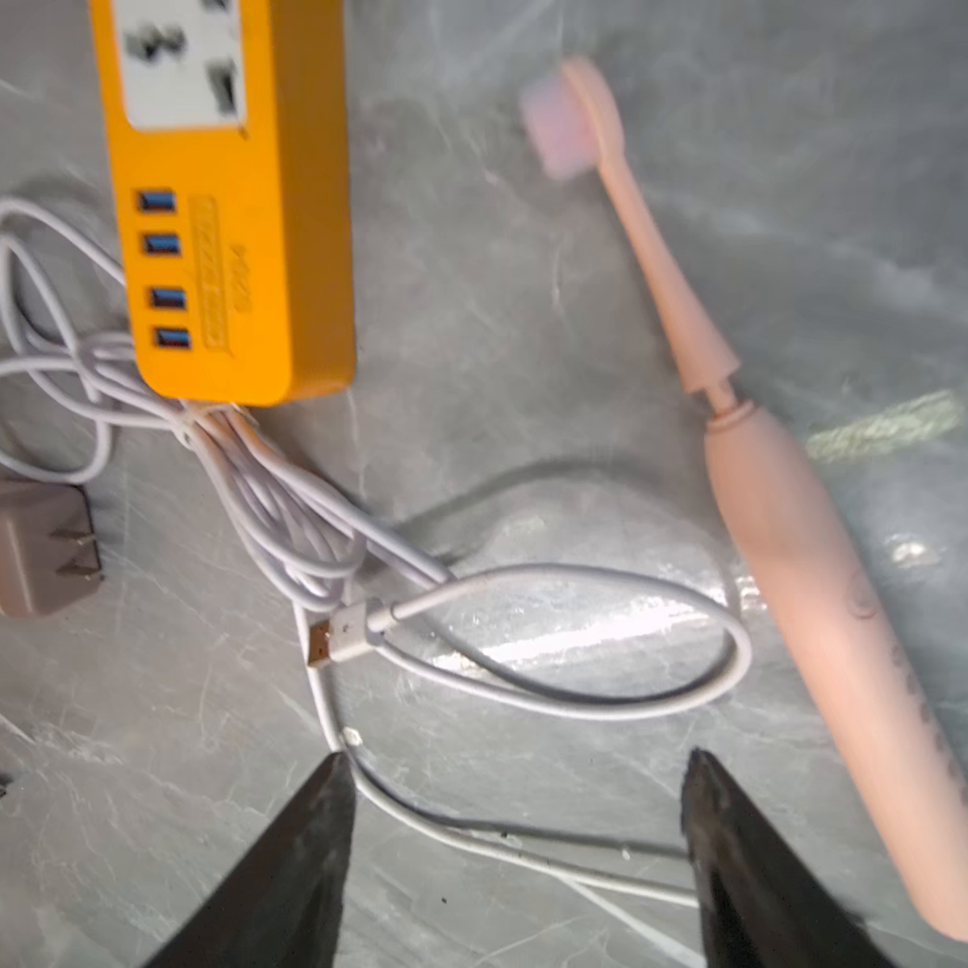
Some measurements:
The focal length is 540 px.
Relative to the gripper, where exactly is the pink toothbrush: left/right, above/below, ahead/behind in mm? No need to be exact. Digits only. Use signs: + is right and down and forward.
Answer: 58, -25, 47
